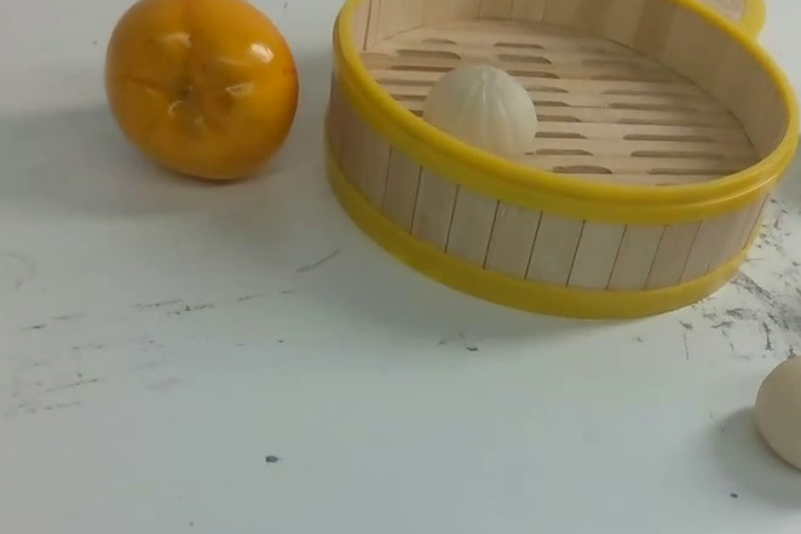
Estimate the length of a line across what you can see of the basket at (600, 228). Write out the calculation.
Real size ≈ 20.8 cm
Edges: (327, 111), (791, 159)
Apparent size = sqrt((791 - 327)^2 + (159 - 111)^2) = 466 px
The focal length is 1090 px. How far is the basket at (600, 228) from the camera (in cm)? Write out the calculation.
Depth = focal length * real size / apparent size = 1090 * 20.8 / 466 = 48.7 cm
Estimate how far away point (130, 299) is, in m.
0.439
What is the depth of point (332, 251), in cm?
48.5
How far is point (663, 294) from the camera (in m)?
0.490
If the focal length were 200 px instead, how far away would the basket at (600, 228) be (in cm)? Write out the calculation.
Depth = focal length * real size / apparent size = 200 * 20.8 / 466 = 8.9 cm
